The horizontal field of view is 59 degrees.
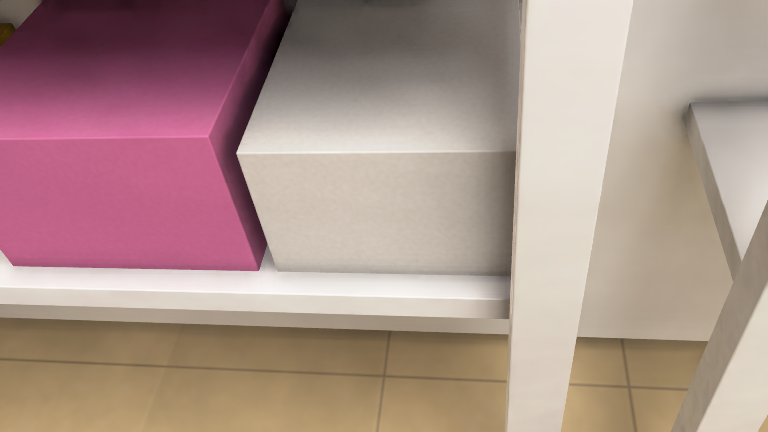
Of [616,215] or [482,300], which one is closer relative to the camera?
[482,300]

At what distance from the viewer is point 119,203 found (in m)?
0.682

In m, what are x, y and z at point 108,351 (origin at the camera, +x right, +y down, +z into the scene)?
(-0.577, 0.284, 1.409)

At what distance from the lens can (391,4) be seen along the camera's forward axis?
772 millimetres

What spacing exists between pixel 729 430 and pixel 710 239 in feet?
1.292

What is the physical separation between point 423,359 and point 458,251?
682mm

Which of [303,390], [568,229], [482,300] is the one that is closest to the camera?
[568,229]

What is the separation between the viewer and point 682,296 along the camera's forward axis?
1.134m

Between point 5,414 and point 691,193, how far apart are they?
4.311 feet

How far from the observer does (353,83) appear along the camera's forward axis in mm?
670

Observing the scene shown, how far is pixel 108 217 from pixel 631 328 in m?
0.918

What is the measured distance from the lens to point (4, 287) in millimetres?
764

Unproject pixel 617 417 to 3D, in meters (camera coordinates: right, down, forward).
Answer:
(0.412, 0.356, 1.188)

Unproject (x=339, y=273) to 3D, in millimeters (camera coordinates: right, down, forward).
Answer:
(-48, 62, 723)

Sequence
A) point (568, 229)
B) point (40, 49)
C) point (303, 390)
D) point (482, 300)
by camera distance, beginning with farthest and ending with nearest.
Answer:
point (303, 390), point (40, 49), point (482, 300), point (568, 229)

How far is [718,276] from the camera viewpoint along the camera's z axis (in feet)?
3.570

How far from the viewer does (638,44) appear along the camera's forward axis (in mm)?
808

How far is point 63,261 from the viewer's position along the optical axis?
0.766 meters

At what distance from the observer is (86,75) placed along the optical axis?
698 millimetres

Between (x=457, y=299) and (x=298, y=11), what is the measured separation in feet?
1.249

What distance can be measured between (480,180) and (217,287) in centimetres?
31.4

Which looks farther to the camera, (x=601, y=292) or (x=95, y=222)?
(x=601, y=292)

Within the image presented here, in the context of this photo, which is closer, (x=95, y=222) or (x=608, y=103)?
(x=608, y=103)
